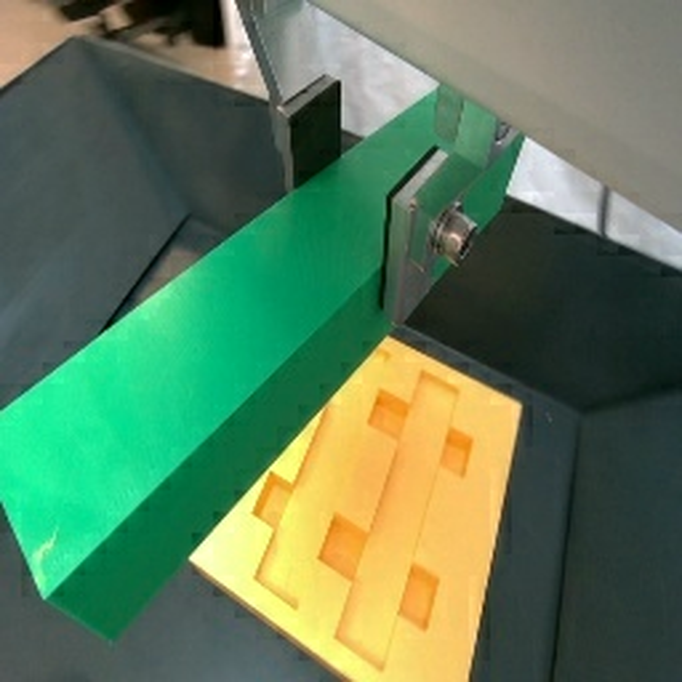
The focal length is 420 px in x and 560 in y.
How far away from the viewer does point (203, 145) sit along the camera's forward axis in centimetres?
50.7

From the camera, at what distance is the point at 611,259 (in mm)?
361

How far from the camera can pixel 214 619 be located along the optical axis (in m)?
0.37

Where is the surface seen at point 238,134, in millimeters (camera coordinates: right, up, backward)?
(-109, 178, -476)

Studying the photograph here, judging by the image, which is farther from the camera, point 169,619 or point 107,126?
point 107,126

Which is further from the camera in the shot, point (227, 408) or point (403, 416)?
point (403, 416)

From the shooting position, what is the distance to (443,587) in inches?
13.06

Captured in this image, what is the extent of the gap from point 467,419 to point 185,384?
1.121 ft

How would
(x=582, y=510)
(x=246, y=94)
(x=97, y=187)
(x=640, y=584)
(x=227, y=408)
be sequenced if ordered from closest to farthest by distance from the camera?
(x=227, y=408)
(x=640, y=584)
(x=582, y=510)
(x=246, y=94)
(x=97, y=187)

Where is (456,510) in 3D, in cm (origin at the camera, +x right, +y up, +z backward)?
(10.7, -11.0, -35.9)

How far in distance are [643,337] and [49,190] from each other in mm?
636

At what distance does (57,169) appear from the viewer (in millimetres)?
484

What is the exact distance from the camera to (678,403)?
384 millimetres

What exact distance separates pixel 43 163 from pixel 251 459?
51.0cm

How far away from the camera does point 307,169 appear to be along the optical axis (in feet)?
0.46

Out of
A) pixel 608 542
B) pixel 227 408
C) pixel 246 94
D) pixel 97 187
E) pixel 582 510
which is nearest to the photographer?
pixel 227 408

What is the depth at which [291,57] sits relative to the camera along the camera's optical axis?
0.12 meters

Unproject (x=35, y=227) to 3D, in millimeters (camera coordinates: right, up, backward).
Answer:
(-337, 96, -466)

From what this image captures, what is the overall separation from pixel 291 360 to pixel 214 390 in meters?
0.02

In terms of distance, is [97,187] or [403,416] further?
[97,187]

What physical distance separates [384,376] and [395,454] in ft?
0.20

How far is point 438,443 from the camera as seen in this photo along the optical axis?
1.301 feet

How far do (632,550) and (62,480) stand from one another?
0.42 m
